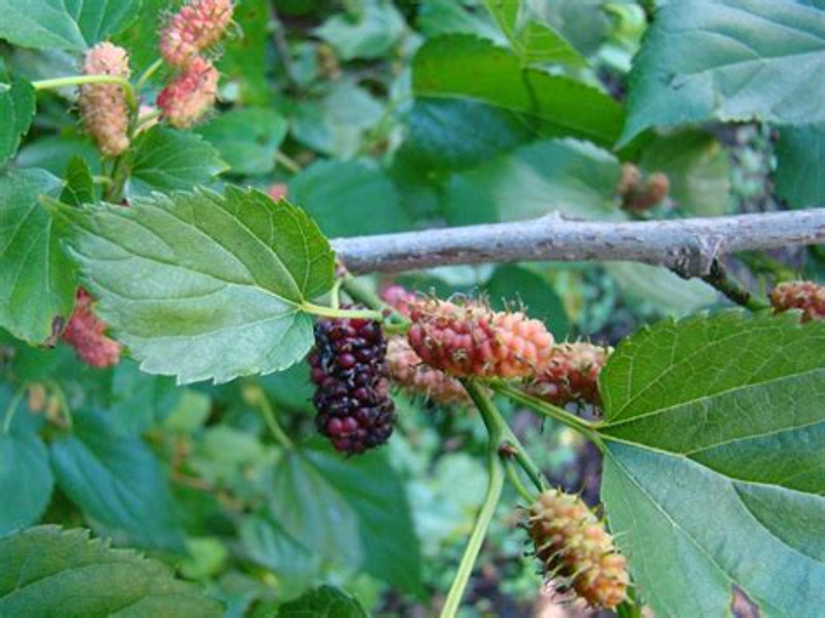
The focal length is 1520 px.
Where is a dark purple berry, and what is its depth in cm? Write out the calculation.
Location: (352, 383)
Opposite edges: (343, 319), (359, 451)
Span in pixels = √((359 - 343)² + (451 - 319)²) = 133 px
Real span ≈ 2.3 cm
Distance = focal length · real span / span in pixels = 1520 · 2.3 / 133 = 26.3 cm
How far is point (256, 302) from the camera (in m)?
0.248
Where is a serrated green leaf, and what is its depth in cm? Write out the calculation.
Location: (204, 281)
Opposite edges: (75, 256), (319, 295)
Span in pixels = √((319 - 75)² + (295 - 256)²) = 247 px
Real span ≈ 3.9 cm
Distance = focal length · real span / span in pixels = 1520 · 3.9 / 247 = 24.0 cm
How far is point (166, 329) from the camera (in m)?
0.239
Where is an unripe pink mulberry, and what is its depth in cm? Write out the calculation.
Location: (477, 340)
Opposite edges: (409, 329), (549, 352)
Span in pixels = √((549 - 409)² + (352 - 329)²) = 142 px
Real span ≈ 2.2 cm
Distance = focal length · real span / span in pixels = 1520 · 2.2 / 142 = 23.5 cm
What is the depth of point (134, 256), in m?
0.236
